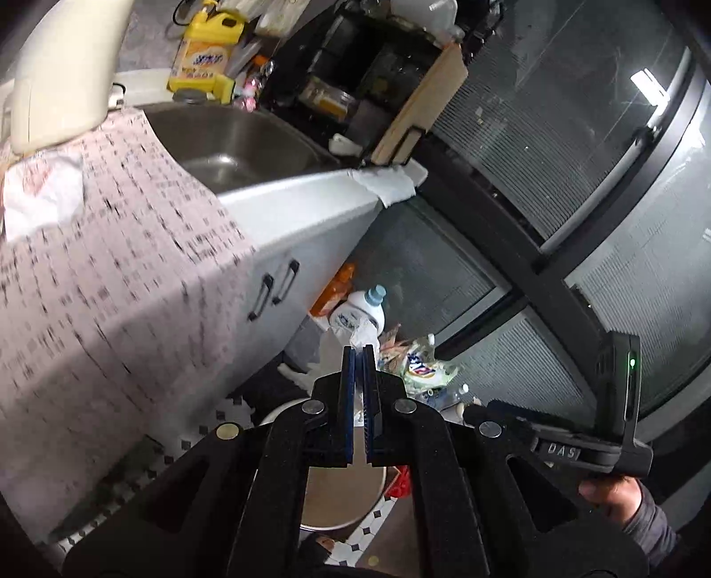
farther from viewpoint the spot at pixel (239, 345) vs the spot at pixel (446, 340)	the spot at pixel (446, 340)
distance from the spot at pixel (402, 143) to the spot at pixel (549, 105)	43.3 cm
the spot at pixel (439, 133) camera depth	64.0 cm
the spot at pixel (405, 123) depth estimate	44.8 cm
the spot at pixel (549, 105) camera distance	45.1 cm
